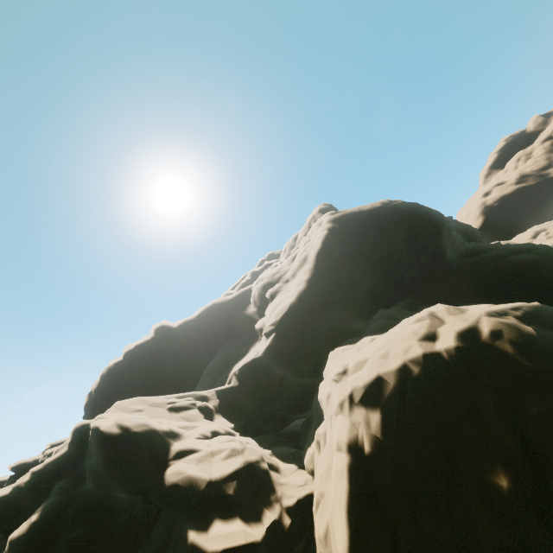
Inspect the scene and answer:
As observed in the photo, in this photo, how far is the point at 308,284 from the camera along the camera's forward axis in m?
21.9

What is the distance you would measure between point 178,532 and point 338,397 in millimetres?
6187

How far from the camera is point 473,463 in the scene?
662 centimetres

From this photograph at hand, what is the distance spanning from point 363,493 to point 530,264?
1986 cm

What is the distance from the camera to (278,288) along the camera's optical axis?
26.8m

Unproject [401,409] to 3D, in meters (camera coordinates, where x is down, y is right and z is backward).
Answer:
(4.12, 3.85, -8.52)

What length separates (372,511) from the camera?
7320 mm

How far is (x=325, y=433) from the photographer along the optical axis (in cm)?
1101

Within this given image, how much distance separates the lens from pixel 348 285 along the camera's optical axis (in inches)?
896

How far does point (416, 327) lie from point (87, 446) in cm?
1303

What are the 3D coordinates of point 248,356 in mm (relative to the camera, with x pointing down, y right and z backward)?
(6102, -2144, -21109)

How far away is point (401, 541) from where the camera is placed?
6.77 m

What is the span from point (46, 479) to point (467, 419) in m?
14.7

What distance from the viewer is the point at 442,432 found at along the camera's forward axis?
7.60m

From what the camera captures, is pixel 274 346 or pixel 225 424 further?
pixel 274 346

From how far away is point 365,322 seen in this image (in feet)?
60.6

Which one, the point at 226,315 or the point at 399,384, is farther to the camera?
the point at 226,315

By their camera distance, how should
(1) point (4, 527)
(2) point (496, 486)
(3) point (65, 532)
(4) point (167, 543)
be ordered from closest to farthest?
(2) point (496, 486)
(4) point (167, 543)
(3) point (65, 532)
(1) point (4, 527)

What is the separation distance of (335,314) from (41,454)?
18.8 meters

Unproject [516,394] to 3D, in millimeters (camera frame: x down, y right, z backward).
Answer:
(3051, 6202, -7152)

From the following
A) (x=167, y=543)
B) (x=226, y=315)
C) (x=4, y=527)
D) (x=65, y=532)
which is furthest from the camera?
(x=226, y=315)

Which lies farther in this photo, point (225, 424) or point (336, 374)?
point (225, 424)

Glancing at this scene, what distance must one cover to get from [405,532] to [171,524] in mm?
6185
